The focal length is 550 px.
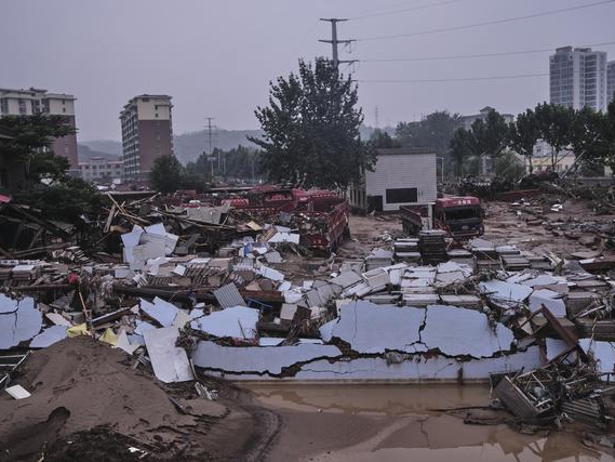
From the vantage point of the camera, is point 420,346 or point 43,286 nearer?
point 420,346

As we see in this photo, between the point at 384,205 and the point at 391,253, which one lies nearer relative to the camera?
the point at 391,253

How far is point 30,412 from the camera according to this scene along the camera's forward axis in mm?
7492

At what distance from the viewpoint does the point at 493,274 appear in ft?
39.6

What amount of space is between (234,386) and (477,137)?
45.6 metres

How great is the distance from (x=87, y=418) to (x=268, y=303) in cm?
487

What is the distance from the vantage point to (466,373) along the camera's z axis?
377 inches

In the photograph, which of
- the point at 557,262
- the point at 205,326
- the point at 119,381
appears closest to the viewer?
the point at 119,381

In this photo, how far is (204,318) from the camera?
35.2 ft

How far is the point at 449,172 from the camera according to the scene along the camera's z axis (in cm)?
7421

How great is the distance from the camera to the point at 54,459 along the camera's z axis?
6.56 m

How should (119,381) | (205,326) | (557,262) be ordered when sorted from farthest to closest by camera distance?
(557,262) → (205,326) → (119,381)

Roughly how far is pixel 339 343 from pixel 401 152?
25424 mm

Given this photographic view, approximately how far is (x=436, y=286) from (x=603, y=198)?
2304cm

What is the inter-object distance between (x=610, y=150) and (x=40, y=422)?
31.5 m

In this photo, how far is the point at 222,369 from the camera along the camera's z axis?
999 cm

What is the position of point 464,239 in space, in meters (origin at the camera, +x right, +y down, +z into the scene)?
(5.42, 0.30, 19.16)

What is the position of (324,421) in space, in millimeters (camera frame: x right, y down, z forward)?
(266, 2929, 8532)

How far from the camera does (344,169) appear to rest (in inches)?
1377

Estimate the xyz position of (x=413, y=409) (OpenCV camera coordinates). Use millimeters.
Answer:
(1696, 2856, 8877)

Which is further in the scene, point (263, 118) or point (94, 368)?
point (263, 118)

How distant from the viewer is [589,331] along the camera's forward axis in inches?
367

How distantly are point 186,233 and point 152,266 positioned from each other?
164 inches
